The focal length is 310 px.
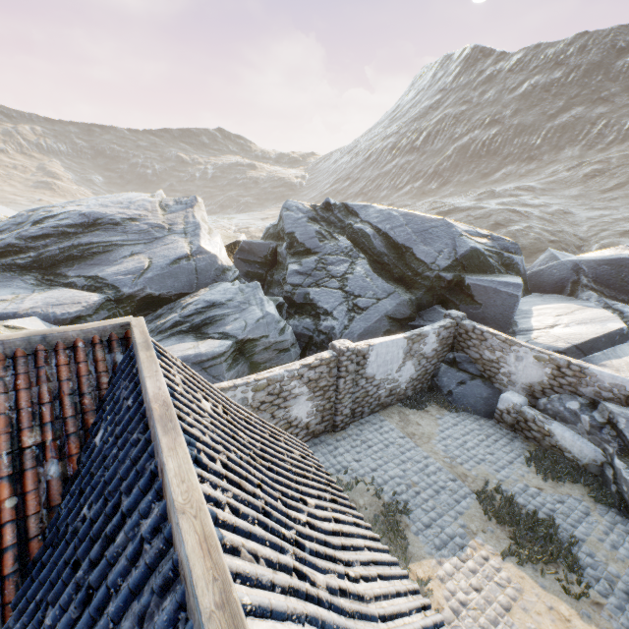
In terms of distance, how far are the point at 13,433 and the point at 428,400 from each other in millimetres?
12386

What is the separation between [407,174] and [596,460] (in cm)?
8043

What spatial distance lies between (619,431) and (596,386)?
56.4 inches

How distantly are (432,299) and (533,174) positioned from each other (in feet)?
204

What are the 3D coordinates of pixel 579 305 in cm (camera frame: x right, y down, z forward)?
(1292, -46, 1534)

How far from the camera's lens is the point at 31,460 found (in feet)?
10.8

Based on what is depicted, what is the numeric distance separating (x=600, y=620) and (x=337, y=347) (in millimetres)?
8027

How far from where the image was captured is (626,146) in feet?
177

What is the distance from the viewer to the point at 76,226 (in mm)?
17062

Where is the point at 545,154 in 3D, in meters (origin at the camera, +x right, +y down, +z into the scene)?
(45.67, -31.52, 62.06)

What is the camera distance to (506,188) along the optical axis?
167 feet

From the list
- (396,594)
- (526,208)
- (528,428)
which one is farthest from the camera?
(526,208)

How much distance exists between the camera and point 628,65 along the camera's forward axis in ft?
203

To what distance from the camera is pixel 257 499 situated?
2936 millimetres

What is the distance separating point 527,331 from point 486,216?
2831cm

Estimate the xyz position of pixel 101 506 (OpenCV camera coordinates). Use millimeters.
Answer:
(-1740, 1571, 2572)

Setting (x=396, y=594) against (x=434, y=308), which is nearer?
(x=396, y=594)

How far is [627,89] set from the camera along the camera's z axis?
6044 centimetres

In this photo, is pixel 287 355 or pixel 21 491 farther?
pixel 287 355

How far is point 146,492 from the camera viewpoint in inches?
90.4

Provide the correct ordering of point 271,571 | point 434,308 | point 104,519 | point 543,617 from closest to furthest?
point 271,571, point 104,519, point 543,617, point 434,308

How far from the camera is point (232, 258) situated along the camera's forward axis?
21.7 meters

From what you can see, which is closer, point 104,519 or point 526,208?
point 104,519
